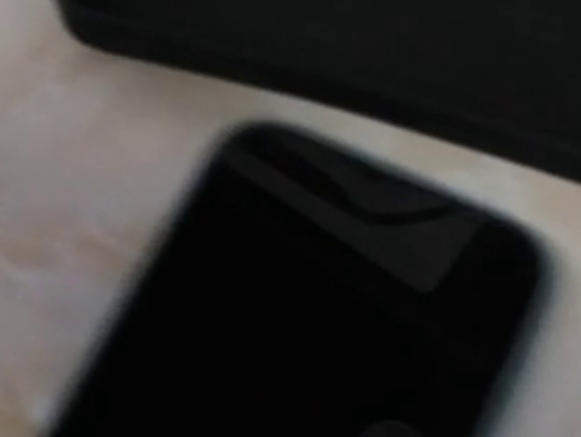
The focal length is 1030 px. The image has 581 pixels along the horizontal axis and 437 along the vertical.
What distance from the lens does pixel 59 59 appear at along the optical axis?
8.83 inches

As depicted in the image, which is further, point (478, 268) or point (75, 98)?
point (75, 98)

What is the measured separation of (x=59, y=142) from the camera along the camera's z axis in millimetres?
214

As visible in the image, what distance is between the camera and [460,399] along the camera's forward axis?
181 millimetres

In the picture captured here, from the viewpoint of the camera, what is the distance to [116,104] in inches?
8.59

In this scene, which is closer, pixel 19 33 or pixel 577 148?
pixel 577 148

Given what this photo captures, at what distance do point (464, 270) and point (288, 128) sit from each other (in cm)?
4.6

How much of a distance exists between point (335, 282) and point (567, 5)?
3.25 inches

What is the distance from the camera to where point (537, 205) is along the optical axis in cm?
20.5

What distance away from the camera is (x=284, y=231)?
19.6 centimetres

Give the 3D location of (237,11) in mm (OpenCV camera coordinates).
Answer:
(-11, -45, 222)

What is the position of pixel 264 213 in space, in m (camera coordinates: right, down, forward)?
(-0.005, -0.001, 0.198)

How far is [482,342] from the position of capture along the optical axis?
0.185 m

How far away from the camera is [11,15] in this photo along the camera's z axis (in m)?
0.230

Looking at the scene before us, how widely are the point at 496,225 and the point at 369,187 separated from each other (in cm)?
2.6

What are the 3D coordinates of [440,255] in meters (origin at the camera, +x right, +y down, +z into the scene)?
(0.028, 0.007, 0.193)

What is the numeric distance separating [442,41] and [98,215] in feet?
0.263

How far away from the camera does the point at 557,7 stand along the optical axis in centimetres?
21.9

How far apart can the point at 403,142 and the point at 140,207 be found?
55 mm

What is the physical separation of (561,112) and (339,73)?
0.151 feet

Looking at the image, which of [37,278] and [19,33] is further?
[19,33]
